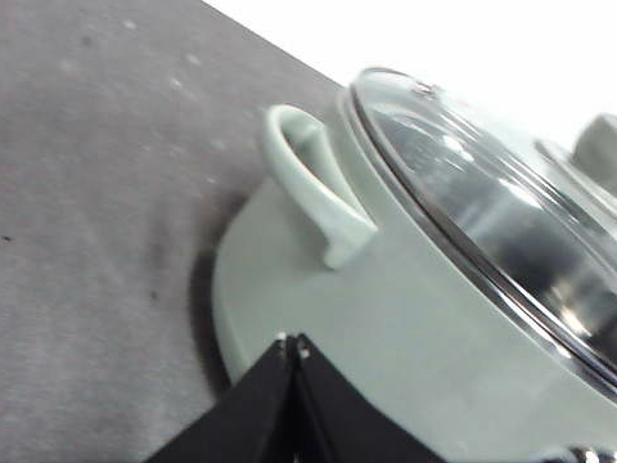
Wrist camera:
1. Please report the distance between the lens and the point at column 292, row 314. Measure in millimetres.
230
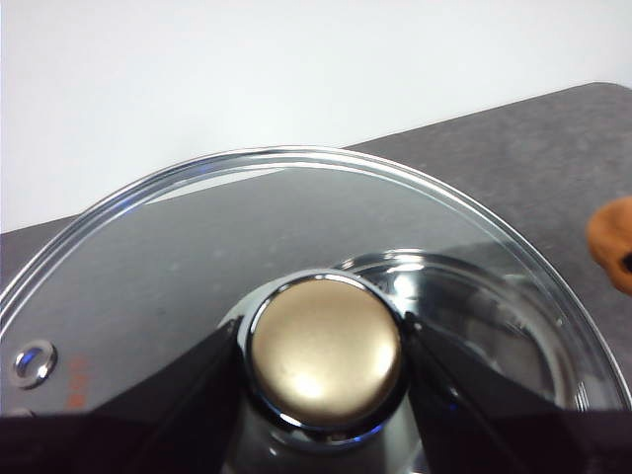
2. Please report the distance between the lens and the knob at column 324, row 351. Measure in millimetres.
108
